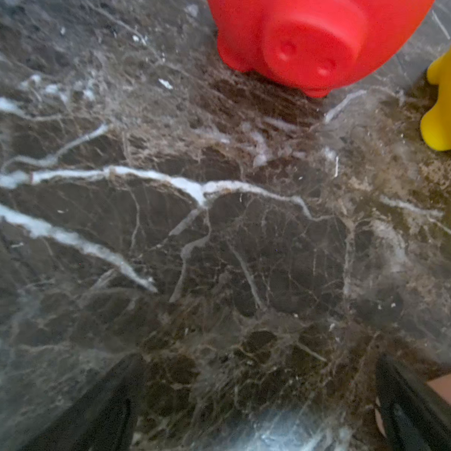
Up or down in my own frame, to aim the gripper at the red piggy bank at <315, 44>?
Up.

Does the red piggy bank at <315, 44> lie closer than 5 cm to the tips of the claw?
No.

